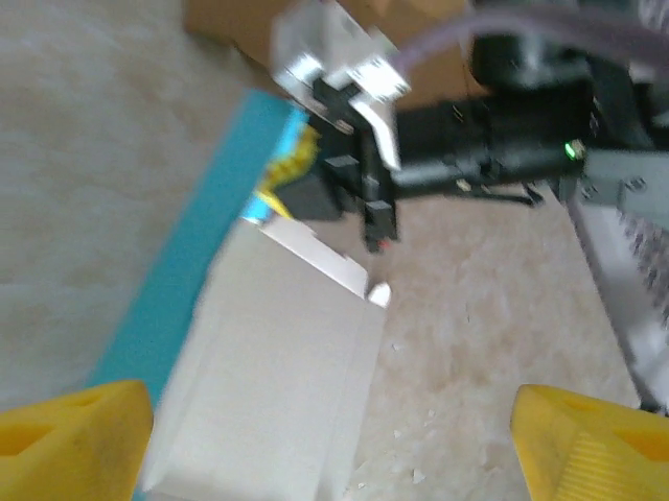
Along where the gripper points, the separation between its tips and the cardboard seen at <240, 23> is thirty-nine centimetres.
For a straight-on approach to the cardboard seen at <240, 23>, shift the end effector nine centimetres to the left and ten centimetres up.
